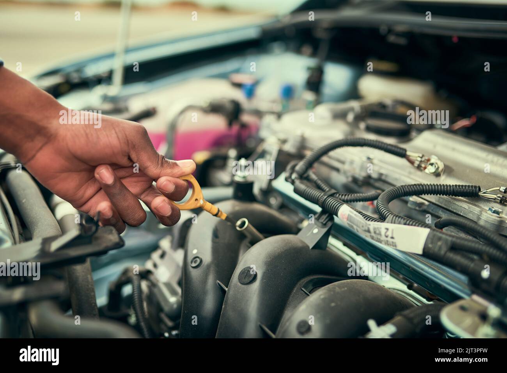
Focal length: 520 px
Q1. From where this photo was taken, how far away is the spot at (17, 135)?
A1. Around 43.9cm

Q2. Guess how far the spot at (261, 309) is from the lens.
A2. Around 42.4cm

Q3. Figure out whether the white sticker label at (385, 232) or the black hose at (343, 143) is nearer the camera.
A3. The white sticker label

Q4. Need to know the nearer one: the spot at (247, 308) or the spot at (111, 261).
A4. The spot at (247, 308)

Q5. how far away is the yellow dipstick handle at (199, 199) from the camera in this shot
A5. Around 48.5cm

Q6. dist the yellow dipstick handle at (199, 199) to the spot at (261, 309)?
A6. Around 12.1cm

